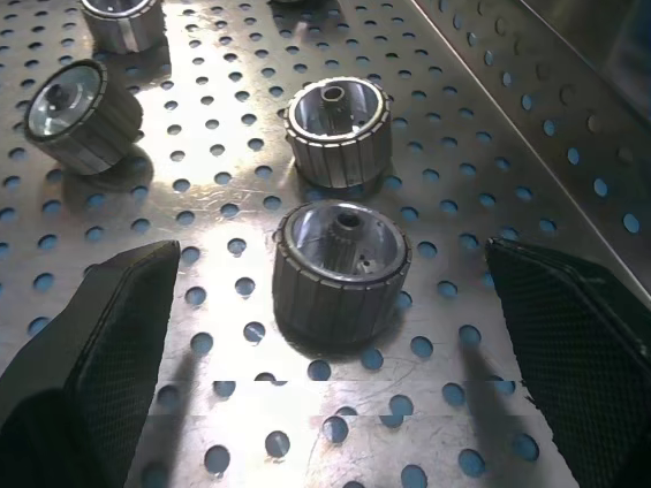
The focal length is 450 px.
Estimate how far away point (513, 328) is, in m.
0.091
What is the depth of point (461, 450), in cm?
10.7
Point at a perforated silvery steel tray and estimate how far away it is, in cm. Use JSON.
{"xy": [429, 408], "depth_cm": 11.3}
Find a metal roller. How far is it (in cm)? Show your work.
Pixel: (337, 119)
Opposite edges: (288, 140), (391, 125)
Apparent span = √((391 − 288)² + (140 − 125)²) = 104 px
Physical span ≈ 3.7 cm
Depth = focal length × physical span / apparent span = 450 × 3.7 / 104 = 16.0 cm
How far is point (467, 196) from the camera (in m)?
0.157
